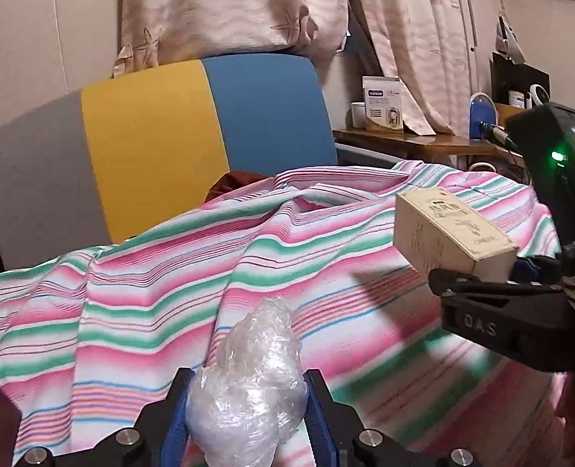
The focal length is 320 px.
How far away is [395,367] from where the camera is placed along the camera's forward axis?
17.9cm

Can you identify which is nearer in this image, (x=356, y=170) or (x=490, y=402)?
(x=490, y=402)

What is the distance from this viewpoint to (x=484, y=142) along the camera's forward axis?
53.69 inches

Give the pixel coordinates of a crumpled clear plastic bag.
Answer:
(249, 397)

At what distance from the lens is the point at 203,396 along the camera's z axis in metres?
0.10

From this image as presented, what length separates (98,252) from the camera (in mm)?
349

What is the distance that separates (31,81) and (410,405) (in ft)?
4.33

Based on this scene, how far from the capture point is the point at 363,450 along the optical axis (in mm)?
64

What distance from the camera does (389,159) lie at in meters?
0.86

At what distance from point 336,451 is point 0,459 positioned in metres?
0.20

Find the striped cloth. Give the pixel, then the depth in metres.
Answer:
(126,305), 0.260 metres

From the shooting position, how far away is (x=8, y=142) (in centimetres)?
64.1

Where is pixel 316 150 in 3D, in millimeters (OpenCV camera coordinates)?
(99, -270, 1004)

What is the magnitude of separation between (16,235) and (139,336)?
2.636 ft

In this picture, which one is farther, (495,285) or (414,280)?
(414,280)

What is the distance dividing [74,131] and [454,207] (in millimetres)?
913

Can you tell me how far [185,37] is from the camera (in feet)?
2.87

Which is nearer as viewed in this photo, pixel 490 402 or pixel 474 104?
pixel 490 402

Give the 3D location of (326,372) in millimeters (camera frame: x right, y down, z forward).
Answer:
(26, 84, 179)
